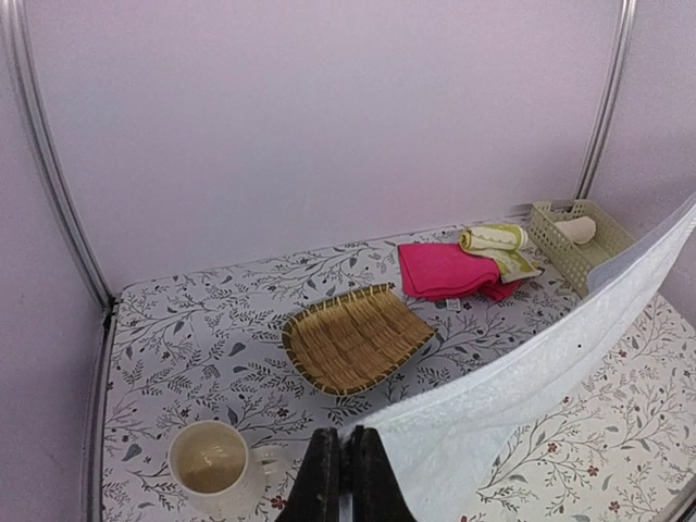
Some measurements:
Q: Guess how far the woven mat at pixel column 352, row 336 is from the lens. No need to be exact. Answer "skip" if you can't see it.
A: Approx. 560 mm.
